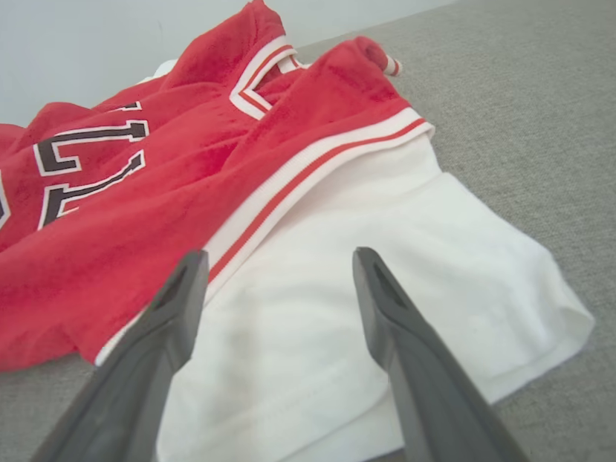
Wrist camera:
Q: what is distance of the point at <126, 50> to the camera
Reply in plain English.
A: The point at <126, 50> appears at a camera distance of 51.8cm.
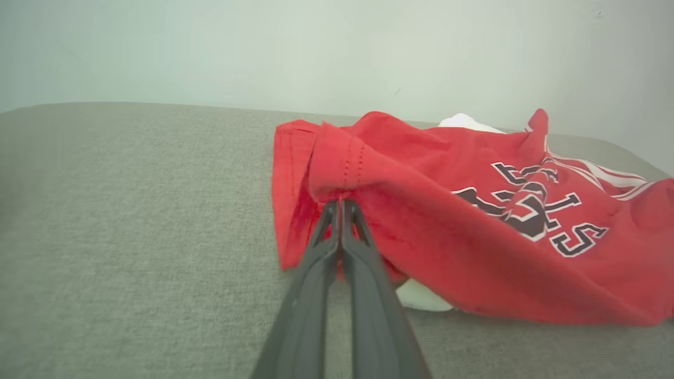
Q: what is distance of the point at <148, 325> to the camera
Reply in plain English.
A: The point at <148, 325> appears at a camera distance of 12.8cm.
